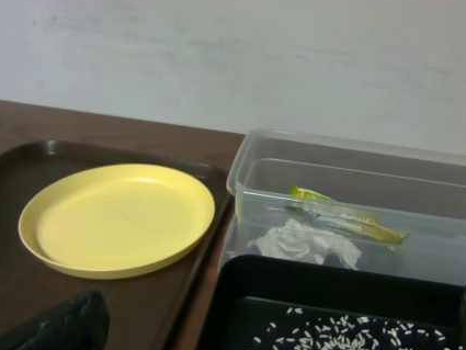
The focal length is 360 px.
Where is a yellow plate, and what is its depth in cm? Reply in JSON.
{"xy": [118, 218], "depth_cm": 37.8}
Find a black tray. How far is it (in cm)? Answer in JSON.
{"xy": [1, 288], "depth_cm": 29.1}
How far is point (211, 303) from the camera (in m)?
0.26
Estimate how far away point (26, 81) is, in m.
0.61
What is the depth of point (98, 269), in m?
0.30
